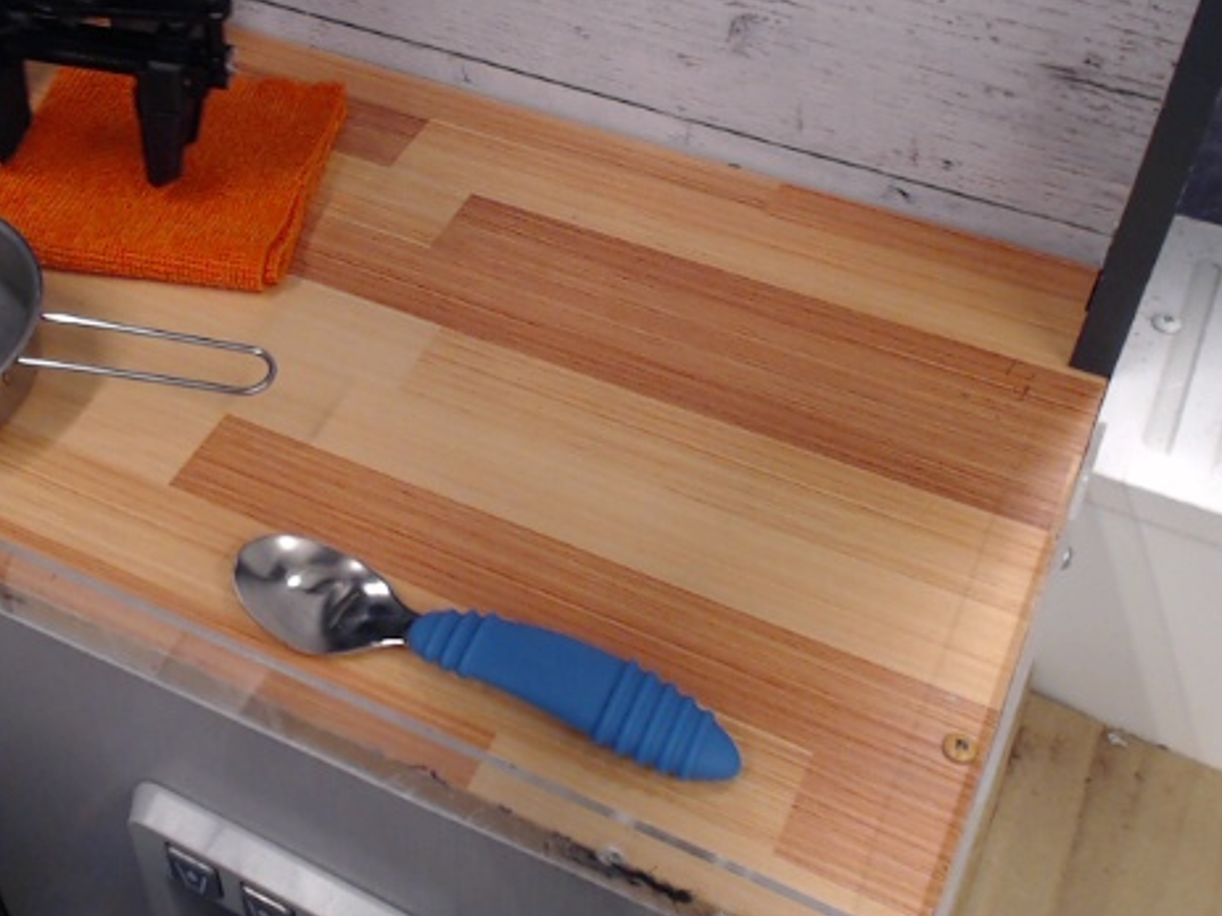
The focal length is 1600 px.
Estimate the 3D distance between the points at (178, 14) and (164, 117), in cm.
3.5
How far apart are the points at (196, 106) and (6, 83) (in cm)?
6.1
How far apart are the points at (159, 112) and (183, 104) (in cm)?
0.8
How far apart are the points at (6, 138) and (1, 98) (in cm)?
1.5
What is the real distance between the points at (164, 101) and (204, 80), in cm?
1.4
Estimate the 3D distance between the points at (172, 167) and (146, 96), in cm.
2.9
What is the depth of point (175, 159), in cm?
50.4
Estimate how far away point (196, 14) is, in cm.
46.9
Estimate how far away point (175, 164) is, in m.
0.506
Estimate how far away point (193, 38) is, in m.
0.482
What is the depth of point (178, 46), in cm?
48.0
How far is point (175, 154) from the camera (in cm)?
50.2
